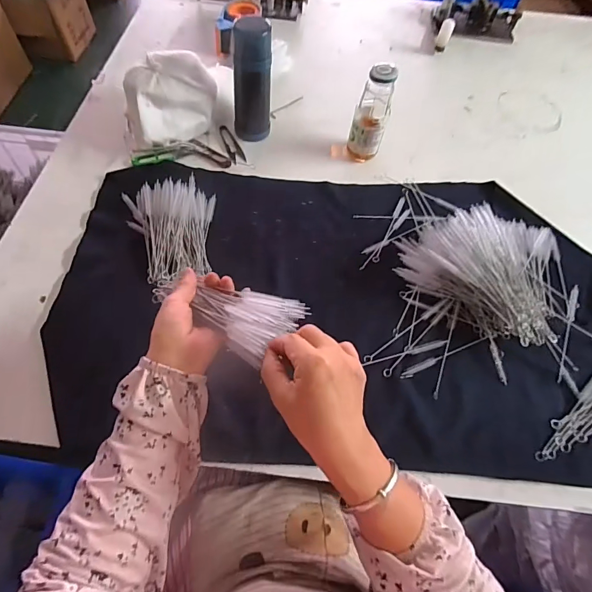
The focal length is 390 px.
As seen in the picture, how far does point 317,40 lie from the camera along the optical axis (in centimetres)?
90.3

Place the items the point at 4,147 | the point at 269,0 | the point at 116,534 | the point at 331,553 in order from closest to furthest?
the point at 116,534
the point at 331,553
the point at 269,0
the point at 4,147

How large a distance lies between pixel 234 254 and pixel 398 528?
408 mm

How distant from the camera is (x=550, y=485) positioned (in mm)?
498

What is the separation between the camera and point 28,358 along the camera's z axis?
492 mm

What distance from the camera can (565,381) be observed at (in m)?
0.552

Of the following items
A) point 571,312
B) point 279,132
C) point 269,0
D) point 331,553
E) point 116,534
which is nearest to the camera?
point 116,534

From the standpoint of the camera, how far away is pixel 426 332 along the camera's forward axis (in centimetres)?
56.7

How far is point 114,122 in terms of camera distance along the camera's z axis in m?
0.721

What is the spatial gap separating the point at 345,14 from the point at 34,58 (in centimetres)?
157.5

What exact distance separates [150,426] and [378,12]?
112.3cm

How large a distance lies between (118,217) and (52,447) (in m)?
0.342

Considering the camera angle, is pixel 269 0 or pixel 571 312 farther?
pixel 269 0

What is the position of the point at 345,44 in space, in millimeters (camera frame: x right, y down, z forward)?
(118, -610, 907)

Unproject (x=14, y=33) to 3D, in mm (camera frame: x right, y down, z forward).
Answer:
(-1215, -1131, 1543)

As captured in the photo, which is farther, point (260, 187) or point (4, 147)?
point (4, 147)

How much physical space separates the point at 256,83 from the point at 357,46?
1.373ft

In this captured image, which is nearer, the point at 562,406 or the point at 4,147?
the point at 562,406

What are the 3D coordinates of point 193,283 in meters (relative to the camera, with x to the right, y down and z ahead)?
(-0.115, -0.015, 0.426)

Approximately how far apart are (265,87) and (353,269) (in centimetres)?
35.7

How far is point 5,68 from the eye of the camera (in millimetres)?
1535

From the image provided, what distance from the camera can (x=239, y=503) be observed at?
1.579ft

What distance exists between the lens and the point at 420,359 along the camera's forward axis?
544 mm
